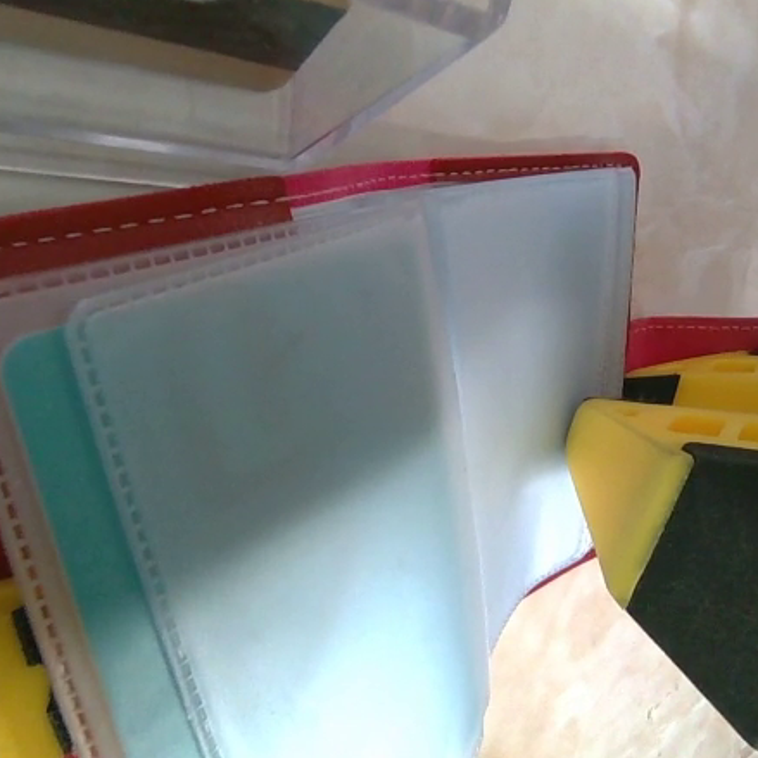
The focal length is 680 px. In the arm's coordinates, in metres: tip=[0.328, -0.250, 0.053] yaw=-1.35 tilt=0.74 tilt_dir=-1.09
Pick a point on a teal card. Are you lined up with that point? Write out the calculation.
Teal card: pixel (38, 460)
Where the gripper would land if it went straight down: (359, 551)
Error right in the picture ≈ -0.042 m
Error up in the picture ≈ 0.029 m
Picture right, in the arm's axes = (cos(yaw), sin(yaw)) = (cos(-1.35), sin(-1.35)) = (0.219, -0.976)
Picture up, in the arm's axes = (-sin(yaw), cos(yaw)) = (0.976, 0.219)
Move = error right × picture right + error up × picture up = -0.042 × (0.219, -0.976) + 0.029 × (0.976, 0.219) = (0.019, 0.047) m
Target = tip + move = (0.328, -0.250) + (0.019, 0.047) = (0.347, -0.203) m
Distance to move = √(0.019² + 0.047²) = 0.051 m
Lined up (within 0.02 m)? 0.051 ≥ 0.02, so no
